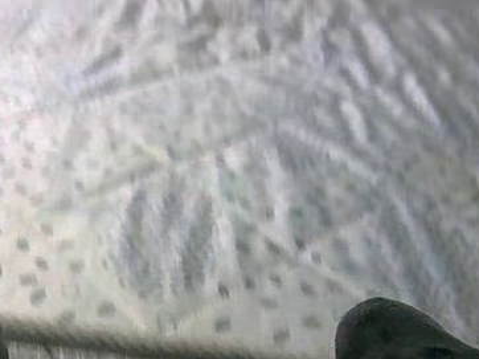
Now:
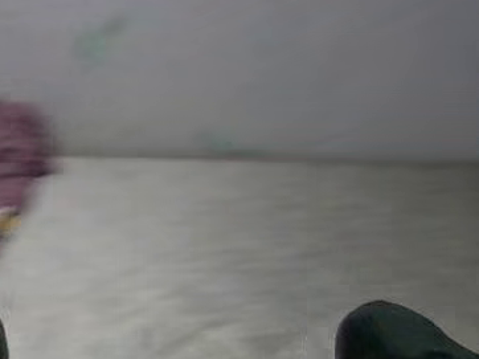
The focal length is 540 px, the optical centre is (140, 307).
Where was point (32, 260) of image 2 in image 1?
out of view
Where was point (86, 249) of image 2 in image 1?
out of view
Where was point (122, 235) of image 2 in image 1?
out of view
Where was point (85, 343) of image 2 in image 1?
out of view
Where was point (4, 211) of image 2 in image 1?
out of view
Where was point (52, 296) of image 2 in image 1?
out of view
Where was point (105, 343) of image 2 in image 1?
out of view
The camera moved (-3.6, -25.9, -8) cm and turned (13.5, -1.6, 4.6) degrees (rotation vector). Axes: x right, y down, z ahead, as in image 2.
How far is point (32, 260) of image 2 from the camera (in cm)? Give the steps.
Match in image 1: out of view, so can't triangulate
Depth by eye ≈ 90.1 cm
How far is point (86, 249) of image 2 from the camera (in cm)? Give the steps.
Match in image 1: out of view, so can't triangulate
Depth by eye ≈ 93.1 cm
